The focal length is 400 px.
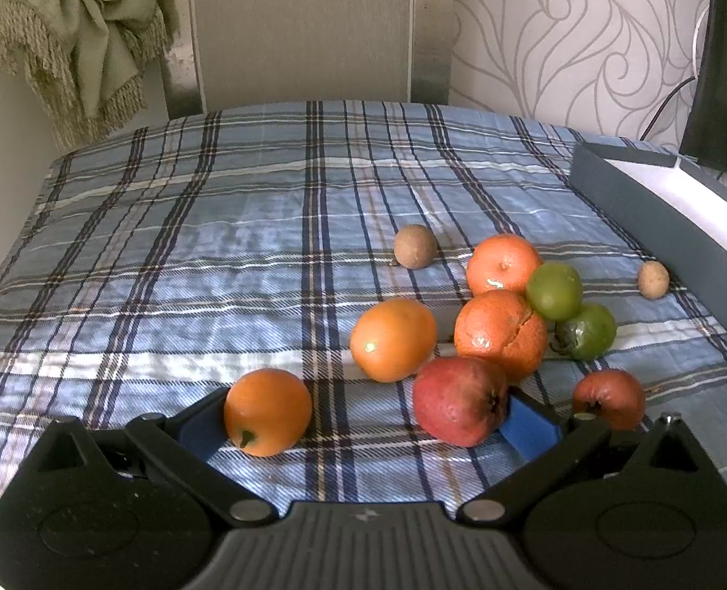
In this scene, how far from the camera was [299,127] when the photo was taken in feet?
1.210

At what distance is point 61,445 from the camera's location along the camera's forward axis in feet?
0.224

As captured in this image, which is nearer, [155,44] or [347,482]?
[347,482]

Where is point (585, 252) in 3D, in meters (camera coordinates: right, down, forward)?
(0.148, -0.029, 0.233)

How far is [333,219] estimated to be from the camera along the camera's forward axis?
10.35 inches

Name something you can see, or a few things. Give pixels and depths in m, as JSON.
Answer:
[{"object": "brown round fruit", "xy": [414, 246], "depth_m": 0.211}, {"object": "light green fruit", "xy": [555, 291], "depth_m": 0.153}, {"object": "small red fruit", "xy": [609, 398], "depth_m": 0.121}, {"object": "plaid bedspread", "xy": [200, 265], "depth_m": 0.225}, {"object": "wrinkled tangerine", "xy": [500, 334], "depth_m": 0.146}, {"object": "dark box", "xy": [634, 217], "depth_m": 0.246}]

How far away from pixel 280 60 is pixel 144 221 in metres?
0.318

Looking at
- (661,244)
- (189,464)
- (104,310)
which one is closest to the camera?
(189,464)

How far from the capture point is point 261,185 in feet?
1.005

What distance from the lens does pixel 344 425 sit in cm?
14.6

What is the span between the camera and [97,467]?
0.203 feet

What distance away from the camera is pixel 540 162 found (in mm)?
360

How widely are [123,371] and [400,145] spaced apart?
311 mm

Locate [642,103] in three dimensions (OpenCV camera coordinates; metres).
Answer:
(0.503, -0.351, 0.523)

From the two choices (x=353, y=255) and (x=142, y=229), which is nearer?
(x=353, y=255)

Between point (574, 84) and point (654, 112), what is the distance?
196 millimetres

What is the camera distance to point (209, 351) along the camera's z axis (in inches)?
6.87

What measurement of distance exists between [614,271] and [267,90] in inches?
18.49
